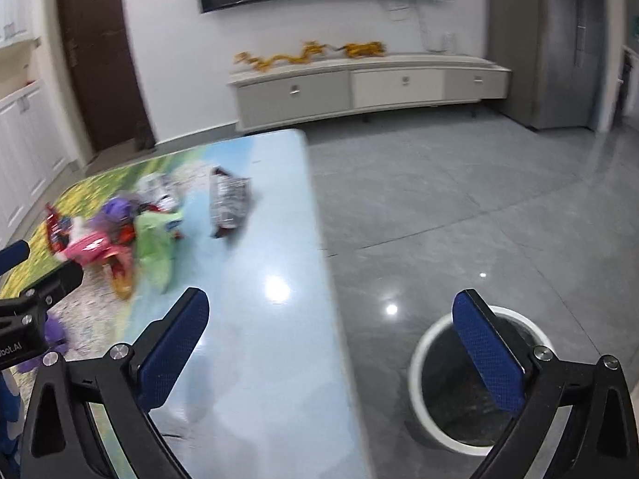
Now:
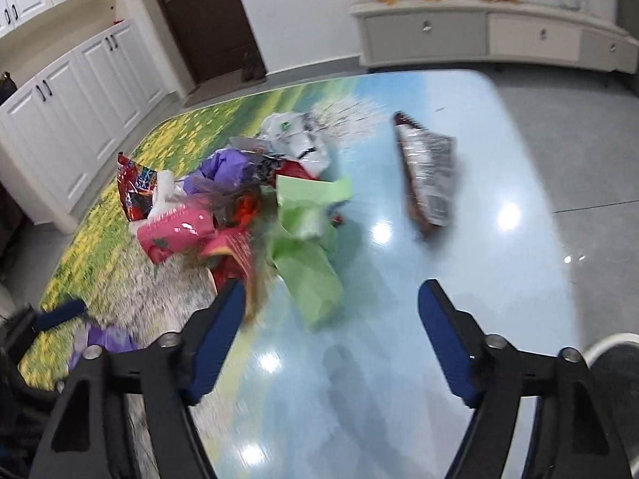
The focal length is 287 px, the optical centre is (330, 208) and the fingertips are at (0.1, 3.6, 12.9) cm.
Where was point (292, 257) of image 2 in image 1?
[149, 257]
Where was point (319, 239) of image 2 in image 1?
[163, 244]
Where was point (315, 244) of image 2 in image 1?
[161, 248]
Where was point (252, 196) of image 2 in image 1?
[130, 225]
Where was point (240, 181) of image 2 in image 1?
[123, 216]
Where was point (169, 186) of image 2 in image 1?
[81, 227]
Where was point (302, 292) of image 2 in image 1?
[154, 275]
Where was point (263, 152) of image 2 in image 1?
[137, 201]
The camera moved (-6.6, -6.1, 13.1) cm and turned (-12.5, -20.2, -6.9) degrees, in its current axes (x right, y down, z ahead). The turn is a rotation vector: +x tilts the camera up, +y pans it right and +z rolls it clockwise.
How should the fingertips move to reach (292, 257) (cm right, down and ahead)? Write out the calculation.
Match in image 1: (149, 257)
Lens distortion: noticeable, but triangulation still works here
With the camera's turn undone = (149, 257) rotated by (12.5, 20.2, 6.9) degrees = (269, 178)
Shift in y = 178 - 257 = -79 px
Pixels from centre = 178 - 208 = -30 px
Depth = (focal length * move down - pixels from centre * move ahead) / shift = (287 * (-6.1) - (-30) * 13.1) / (-79) = (-1750.7 - (-393)) / (-79) = -1357.7 / (-79) = 17.2 cm
Right of the camera = (x - centre x) * depth / focal length = (292 - 330) * 17.2 / 287 = -2.3 cm
Down from the camera = (y - centre y) * depth / focal length = (257 - 208) * 17.2 / 287 = 2.9 cm
Offset = (right, down, depth) - fingertips = (-2.3, 2.9, 17.2) - (0.1, 3.6, 12.9) = (-2.4, -0.7, 4.3) cm
Is that point where the fingertips would close? no
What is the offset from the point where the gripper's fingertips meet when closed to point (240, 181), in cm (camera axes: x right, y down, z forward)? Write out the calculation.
Match in image 1: (123, 216)
Lens distortion: noticeable, but triangulation still works here
With the camera's turn undone = (123, 216) rotated by (12.5, 20.2, 6.9) degrees = (251, 140)
Shift in y = 140 - 181 = -41 px
Pixels from centre = 140 - 208 = -68 px
Depth = (focal length * move down - pixels from centre * move ahead) / shift = (287 * (-6.1) - (-68) * 13.1) / (-41) = (-1750.7 - (-890.8)) / (-41) = -859.9 / (-41) = 21.0 cm
Right of the camera: about -6.8 cm
Down from the camera: about -2.0 cm
Offset = (right, down, depth) - fingertips = (-6.8, -2.0, 21.0) - (0.1, 3.6, 12.9) = (-6.9, -5.6, 8.1) cm
Is that point where the fingertips would close? no
